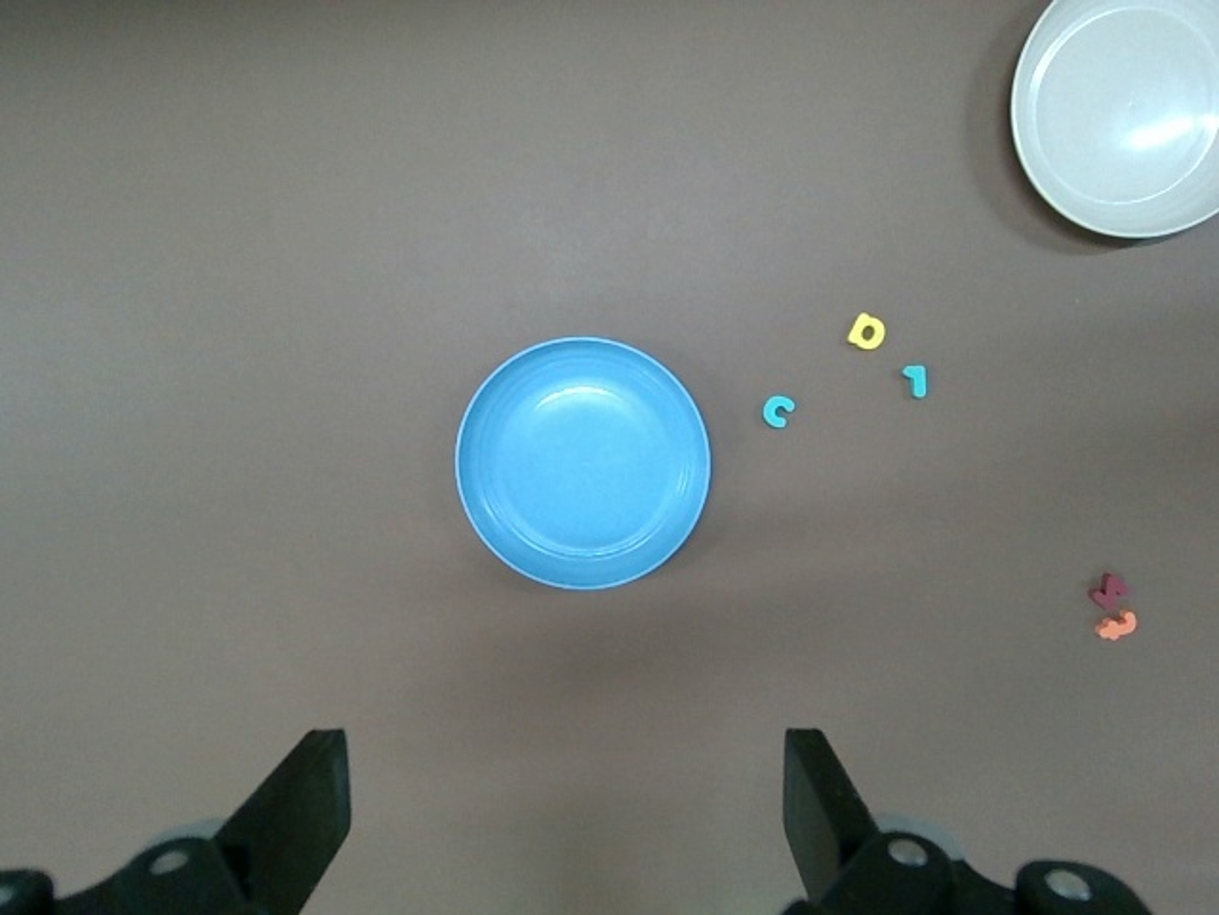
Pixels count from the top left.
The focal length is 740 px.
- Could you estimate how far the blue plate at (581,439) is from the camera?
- 0.589 m
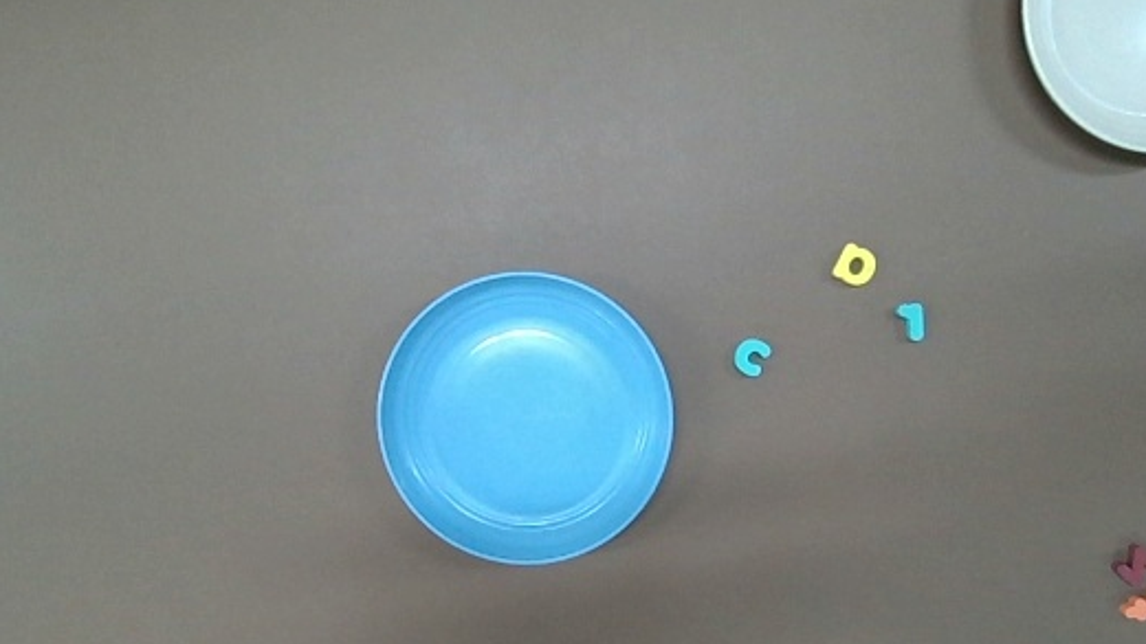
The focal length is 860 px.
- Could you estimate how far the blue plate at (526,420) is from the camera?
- 0.588 m
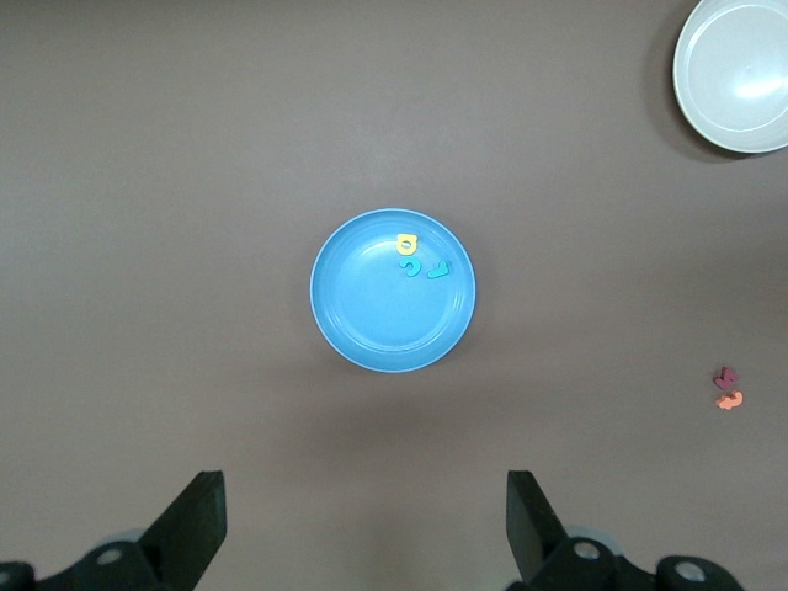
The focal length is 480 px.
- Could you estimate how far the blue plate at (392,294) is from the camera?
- 0.590 m
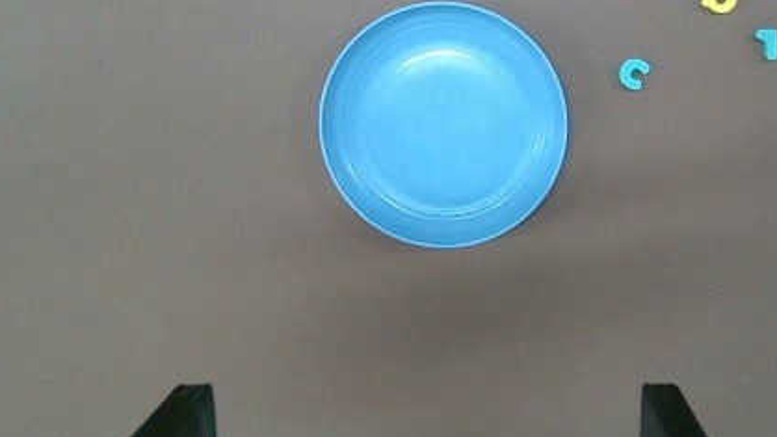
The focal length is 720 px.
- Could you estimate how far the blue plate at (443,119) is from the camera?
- 0.590 m
